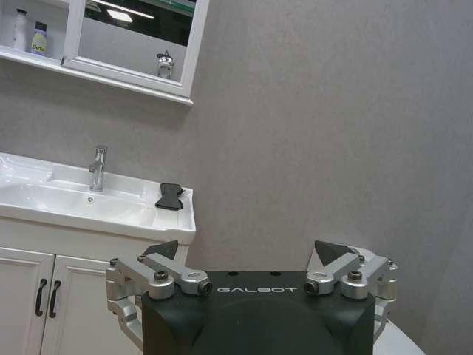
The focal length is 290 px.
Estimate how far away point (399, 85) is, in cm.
133.1
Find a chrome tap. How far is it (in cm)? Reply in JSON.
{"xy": [97, 166], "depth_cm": 113.5}
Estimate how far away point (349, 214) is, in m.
1.439
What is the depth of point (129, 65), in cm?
111.4
